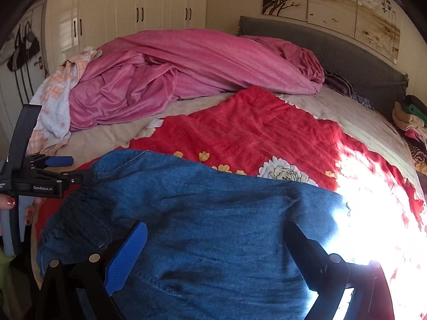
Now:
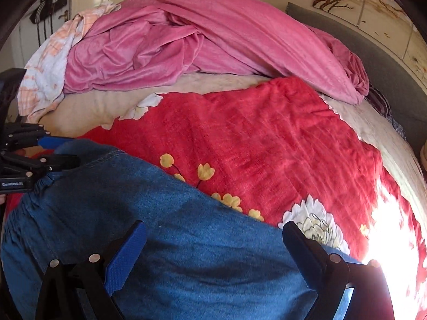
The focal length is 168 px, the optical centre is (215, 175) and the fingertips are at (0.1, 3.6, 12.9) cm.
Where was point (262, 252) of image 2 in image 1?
[251, 191]
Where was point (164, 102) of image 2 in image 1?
[165, 122]
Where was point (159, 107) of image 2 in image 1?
[163, 126]
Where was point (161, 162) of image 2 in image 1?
[176, 156]
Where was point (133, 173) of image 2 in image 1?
[162, 161]
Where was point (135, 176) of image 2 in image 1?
[164, 162]
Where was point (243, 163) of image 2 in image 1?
[225, 147]
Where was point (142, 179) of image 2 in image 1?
[169, 163]
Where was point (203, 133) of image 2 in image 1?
[197, 135]
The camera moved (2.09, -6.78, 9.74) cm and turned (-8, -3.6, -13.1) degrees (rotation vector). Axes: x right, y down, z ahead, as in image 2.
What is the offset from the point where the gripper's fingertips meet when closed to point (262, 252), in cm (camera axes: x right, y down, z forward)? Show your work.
Match in image 1: (251, 191)
Lens distortion: too large to triangulate
Depth by eye ≈ 12.9 cm
Right of the camera ≈ 4.1 cm
Down from the camera ≈ 6.6 cm
From the fingertips = (right, down, depth) − fingertips = (4.1, 6.6, 12.9) − (0.1, 3.6, 12.9) = (4.0, 3.0, 0.0) cm
Would the fingertips close on that exact spot? no
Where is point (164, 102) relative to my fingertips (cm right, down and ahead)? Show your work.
Match in image 1: (165, 122)
Lens distortion: too large to triangulate
Depth by eye ≈ 21.1 cm
Right of the camera ≈ -7.1 cm
Down from the camera ≈ -10.3 cm
From the fingertips = (right, down, depth) − fingertips = (-7.1, -10.3, 21.1) − (0.1, 3.6, 12.9) = (-7.2, -13.9, 8.2) cm
Would the fingertips close on that exact spot? no
